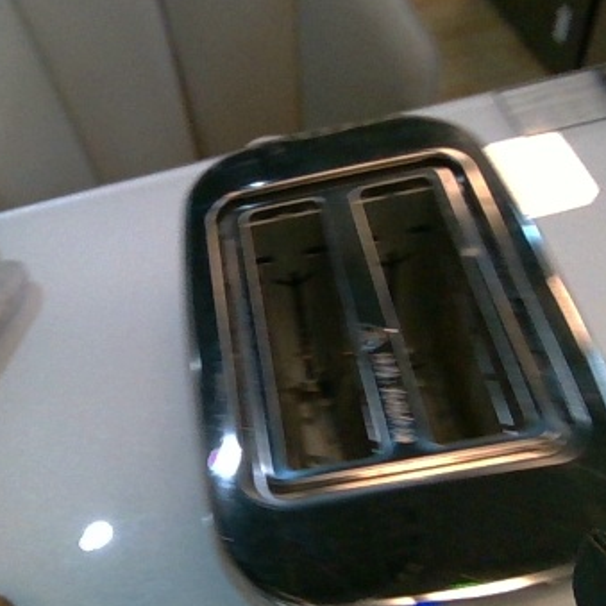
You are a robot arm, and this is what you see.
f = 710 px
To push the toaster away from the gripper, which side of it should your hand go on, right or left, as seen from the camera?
left
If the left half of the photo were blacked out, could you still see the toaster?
yes
